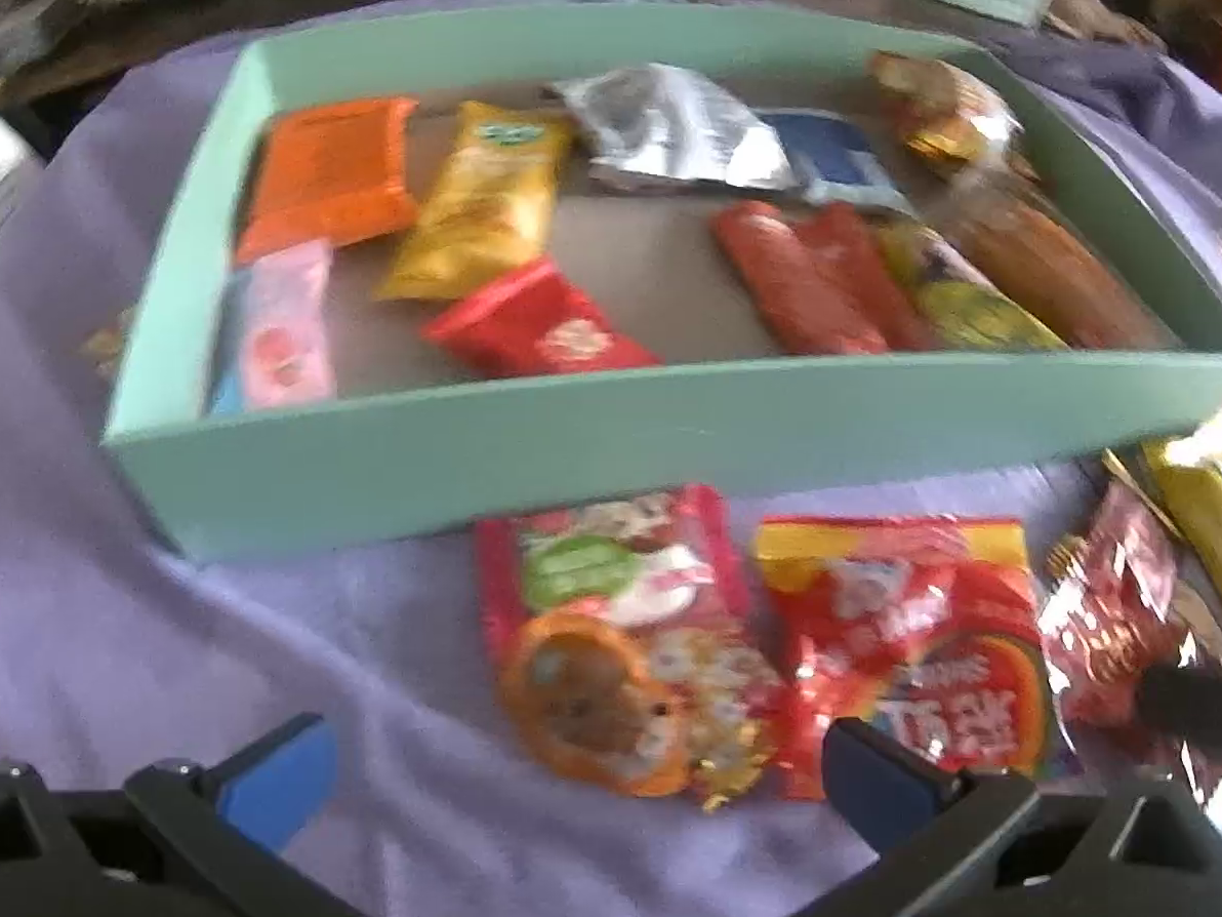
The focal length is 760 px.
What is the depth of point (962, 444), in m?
0.21
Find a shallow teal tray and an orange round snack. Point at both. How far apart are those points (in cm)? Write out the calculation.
Shallow teal tray: at (388, 465), depth ≈ 17.8 cm
Orange round snack: at (593, 714), depth ≈ 17.2 cm
Difference across the image ≈ 7.6 cm
Depth difference = 17.8 − 17.2 = 0.6 cm
Distance = √(difference across the image² + depth difference²) = √(7.6² + 0.6²) = 7.6 cm
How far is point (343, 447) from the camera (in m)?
0.17
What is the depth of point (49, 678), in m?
0.18
